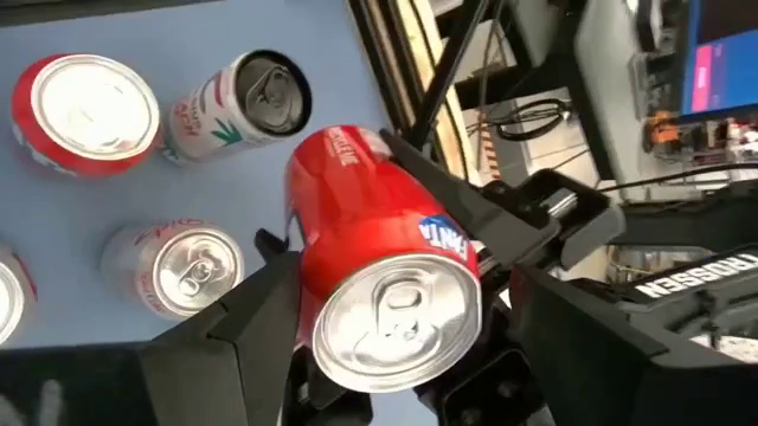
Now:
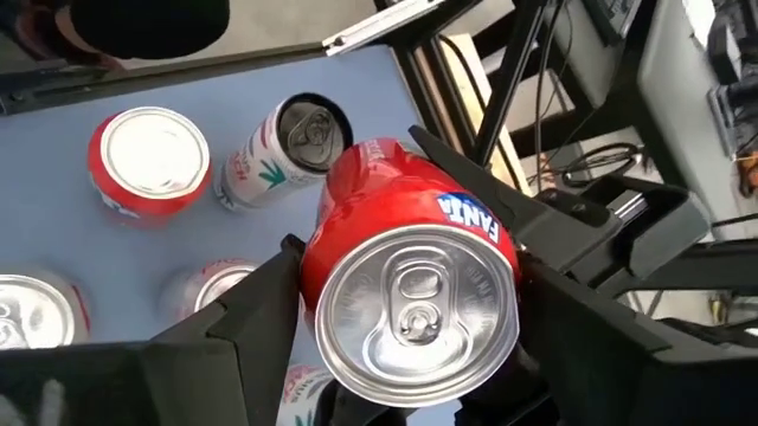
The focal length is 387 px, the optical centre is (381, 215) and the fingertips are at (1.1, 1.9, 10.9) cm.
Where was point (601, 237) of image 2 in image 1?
[542, 237]
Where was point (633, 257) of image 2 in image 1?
[563, 253]
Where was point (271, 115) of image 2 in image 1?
[227, 71]
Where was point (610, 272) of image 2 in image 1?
[545, 263]
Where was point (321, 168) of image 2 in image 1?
[280, 131]
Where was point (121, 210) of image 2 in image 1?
[57, 168]
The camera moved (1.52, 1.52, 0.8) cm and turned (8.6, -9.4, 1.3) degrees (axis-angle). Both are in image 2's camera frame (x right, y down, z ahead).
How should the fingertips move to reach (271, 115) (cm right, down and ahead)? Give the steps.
Same point in image 1: (227, 71)
Lens distortion: small
With the camera's turn undone = (227, 71) rotated by (-8.6, 9.4, -1.3) degrees = (299, 142)
Parallax in x = 299 - 271 = 28 px
Pixels from centre = 299 - 381 = -82 px
Depth = (focal length × move right - pixels from centre × move ahead) / parallax = (387 × 1.52 - (-82) × 0.8) / 28 = (588.24 - (-65.6)) / 28 = 653.84 / 28 = 23.4 cm
Right of the camera = (x - centre x) × depth / focal length = (271 - 381) × 23.4 / 387 = -6.7 cm
Down from the camera = (y - centre y) × depth / focal length = (115 - 215) × 23.4 / 387 = -6.0 cm
Offset = (right, down, depth) - fingertips = (-6.7, -6.0, 23.4) - (1.1, 1.9, 10.9) = (-7.8, -7.9, 12.5) cm
Between the fingers? no
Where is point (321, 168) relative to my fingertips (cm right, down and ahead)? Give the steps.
Same point in image 1: (280, 131)
Lens distortion: small
With the camera's turn undone = (280, 131) rotated by (-8.6, 9.4, -1.3) degrees = (346, 193)
Parallax in x = 346 - 321 = 25 px
Pixels from centre = 346 - 381 = -35 px
Depth = (focal length × move right - pixels from centre × move ahead) / parallax = (387 × 1.52 - (-35) × 0.8) / 25 = (588.24 - (-28)) / 25 = 616.24 / 25 = 24.6 cm
Right of the camera = (x - centre x) × depth / focal length = (321 - 381) × 24.6 / 387 = -3.8 cm
Down from the camera = (y - centre y) × depth / focal length = (168 - 215) × 24.6 / 387 = -3.0 cm
Offset = (right, down, depth) - fingertips = (-3.8, -3.0, 24.6) - (1.1, 1.9, 10.9) = (-4.9, -4.9, 13.7) cm
Between the fingers? no
